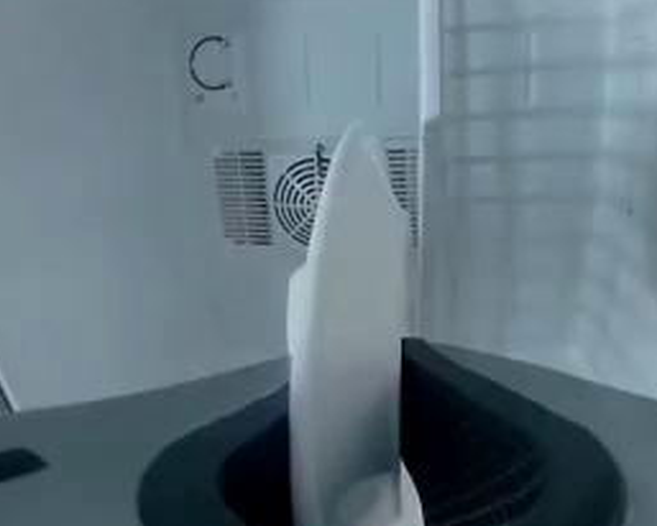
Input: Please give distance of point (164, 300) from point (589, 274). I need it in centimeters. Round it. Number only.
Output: 37
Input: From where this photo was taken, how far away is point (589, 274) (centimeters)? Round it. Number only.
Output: 30
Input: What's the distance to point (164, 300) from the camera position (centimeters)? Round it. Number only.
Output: 34
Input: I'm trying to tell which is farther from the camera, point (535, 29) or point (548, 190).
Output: point (548, 190)
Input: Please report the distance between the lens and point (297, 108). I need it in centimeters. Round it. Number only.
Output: 30
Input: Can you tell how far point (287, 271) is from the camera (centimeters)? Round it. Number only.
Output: 37
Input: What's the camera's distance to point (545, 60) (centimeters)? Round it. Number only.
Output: 24
